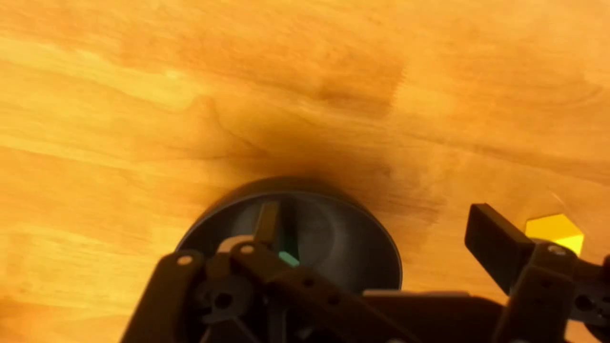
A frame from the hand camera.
pixel (189, 208) distance from viewpoint: 29.1 cm.
nearest to cam (pixel (436, 258)|pixel (387, 154)): Pixel (387, 154).
depth of pixel (273, 96): 25.6 cm.
